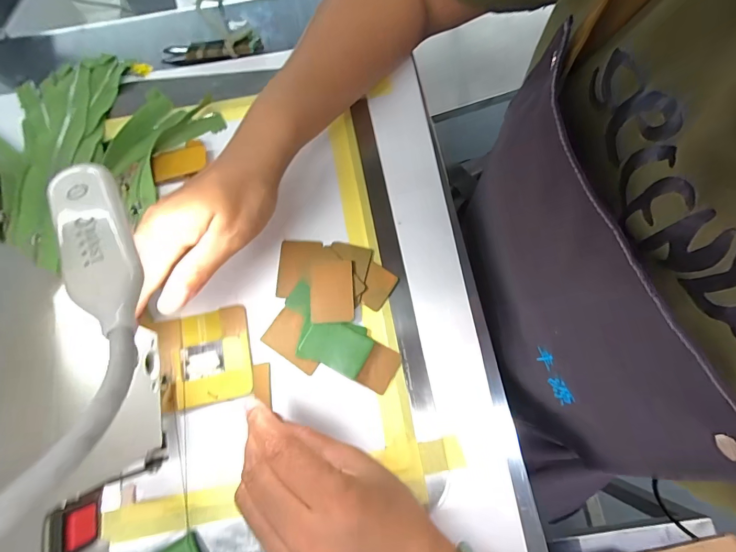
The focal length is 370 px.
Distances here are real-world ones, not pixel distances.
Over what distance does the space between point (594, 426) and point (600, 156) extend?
154 mm

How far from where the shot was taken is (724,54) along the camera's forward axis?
0.154 meters

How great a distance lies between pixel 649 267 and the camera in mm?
187

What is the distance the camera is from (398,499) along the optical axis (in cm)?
20.2

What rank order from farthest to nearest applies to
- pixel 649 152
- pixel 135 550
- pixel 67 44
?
pixel 67 44 > pixel 135 550 > pixel 649 152

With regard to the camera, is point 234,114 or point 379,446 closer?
point 379,446

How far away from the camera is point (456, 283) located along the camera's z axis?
31.5 cm

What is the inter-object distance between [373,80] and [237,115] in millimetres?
136

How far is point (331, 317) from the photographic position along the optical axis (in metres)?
0.297

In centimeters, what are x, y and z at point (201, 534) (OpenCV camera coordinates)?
(-11.9, 18.5, 26.4)

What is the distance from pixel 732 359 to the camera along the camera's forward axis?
0.538 ft

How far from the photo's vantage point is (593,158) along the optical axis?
0.666 ft

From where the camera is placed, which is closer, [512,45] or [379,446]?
[379,446]

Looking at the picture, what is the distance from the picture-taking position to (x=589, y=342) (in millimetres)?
210

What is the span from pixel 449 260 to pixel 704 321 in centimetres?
17.2

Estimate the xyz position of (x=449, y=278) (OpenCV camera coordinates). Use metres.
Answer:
(0.070, 0.002, 0.316)

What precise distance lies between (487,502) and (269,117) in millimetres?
319

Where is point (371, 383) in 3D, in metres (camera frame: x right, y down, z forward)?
(0.003, 0.084, 0.289)

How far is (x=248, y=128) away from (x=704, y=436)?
1.034 feet

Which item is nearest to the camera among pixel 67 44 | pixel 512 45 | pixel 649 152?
pixel 649 152

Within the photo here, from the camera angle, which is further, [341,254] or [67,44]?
[67,44]

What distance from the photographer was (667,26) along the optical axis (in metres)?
0.169

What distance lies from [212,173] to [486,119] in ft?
1.958
